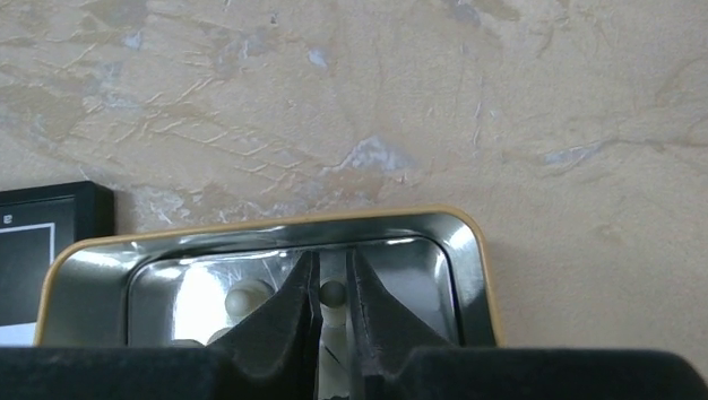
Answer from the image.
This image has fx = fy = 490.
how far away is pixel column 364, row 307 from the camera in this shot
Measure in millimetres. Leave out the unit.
97
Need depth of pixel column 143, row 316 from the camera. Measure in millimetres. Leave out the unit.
167
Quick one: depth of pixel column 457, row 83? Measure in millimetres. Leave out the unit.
189
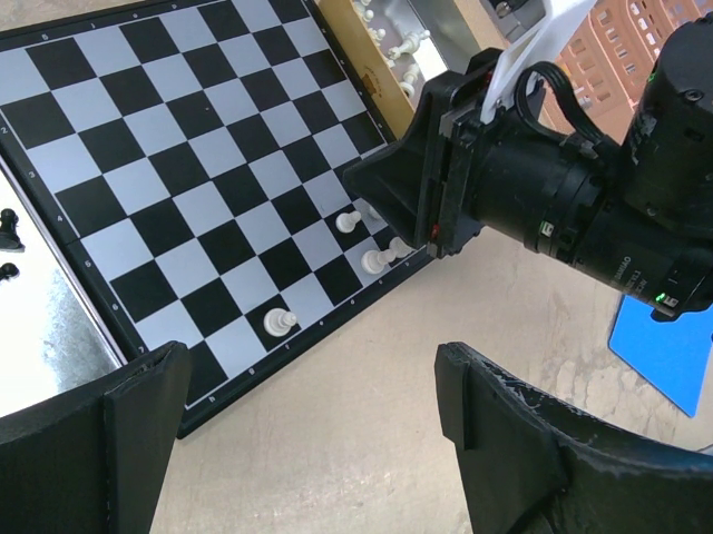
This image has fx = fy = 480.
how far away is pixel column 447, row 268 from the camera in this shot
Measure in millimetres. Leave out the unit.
447
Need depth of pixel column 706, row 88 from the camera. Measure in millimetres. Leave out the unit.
141
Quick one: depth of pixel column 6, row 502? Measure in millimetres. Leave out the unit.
64
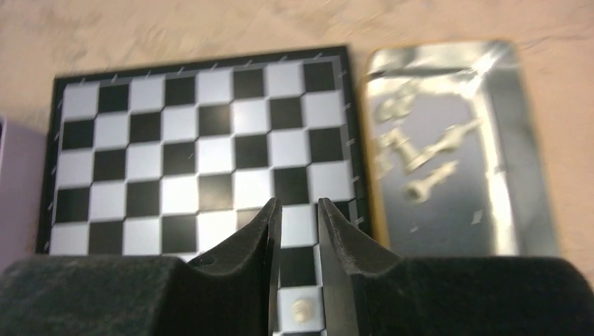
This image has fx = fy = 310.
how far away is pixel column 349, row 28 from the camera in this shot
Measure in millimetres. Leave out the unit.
294
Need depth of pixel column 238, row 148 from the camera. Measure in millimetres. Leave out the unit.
258
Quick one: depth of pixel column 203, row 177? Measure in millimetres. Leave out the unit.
255
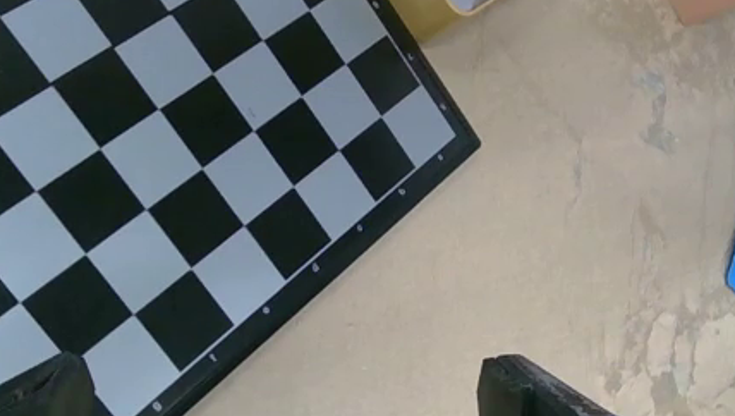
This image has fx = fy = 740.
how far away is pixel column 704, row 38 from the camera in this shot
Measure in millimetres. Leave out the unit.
549
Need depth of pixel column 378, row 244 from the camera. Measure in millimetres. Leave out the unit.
384
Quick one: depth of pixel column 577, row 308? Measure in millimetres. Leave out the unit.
447
